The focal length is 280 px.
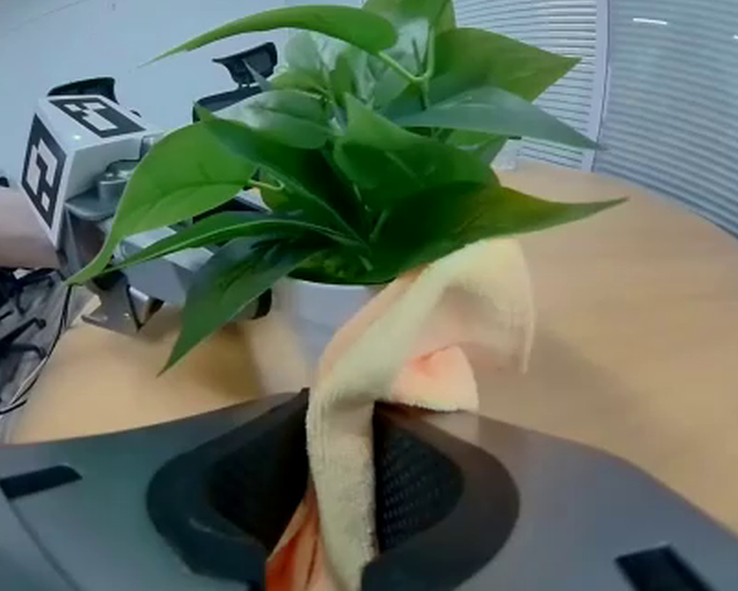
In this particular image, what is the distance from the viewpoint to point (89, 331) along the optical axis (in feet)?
0.656

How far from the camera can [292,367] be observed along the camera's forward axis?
0.187 metres

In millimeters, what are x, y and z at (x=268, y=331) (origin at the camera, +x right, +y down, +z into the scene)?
(-78, 30, 211)

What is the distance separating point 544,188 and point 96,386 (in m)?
0.654

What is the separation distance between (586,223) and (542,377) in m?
0.286

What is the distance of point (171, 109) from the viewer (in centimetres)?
156.5

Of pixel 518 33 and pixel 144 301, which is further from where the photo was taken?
pixel 518 33

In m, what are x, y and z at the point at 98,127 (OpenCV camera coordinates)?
(-0.162, -0.096, 0.101)

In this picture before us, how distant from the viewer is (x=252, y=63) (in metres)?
0.910

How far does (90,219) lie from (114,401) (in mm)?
138

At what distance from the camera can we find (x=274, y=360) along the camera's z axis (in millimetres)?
191

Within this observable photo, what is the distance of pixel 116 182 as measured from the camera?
0.349 feet

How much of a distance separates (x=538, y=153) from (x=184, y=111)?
241.9 centimetres

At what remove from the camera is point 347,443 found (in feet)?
0.318

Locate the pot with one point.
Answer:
(314, 305)

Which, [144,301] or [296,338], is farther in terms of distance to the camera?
[296,338]

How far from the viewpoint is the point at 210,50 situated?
4.697 feet

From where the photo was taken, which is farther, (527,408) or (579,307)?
(579,307)

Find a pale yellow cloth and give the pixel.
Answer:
(415, 333)
